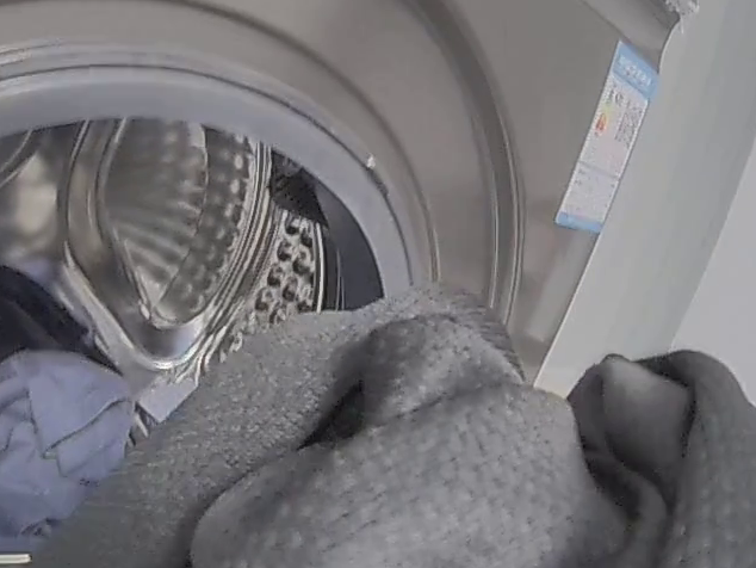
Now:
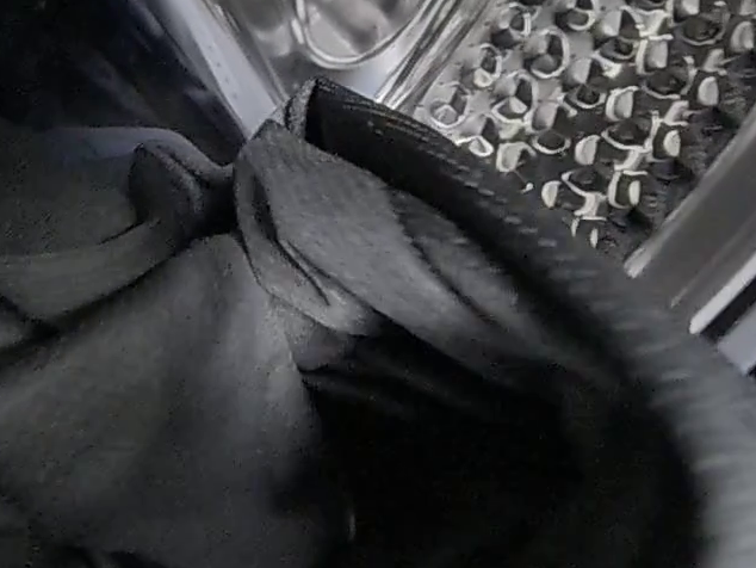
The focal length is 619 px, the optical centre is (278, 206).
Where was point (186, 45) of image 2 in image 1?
[82, 320]
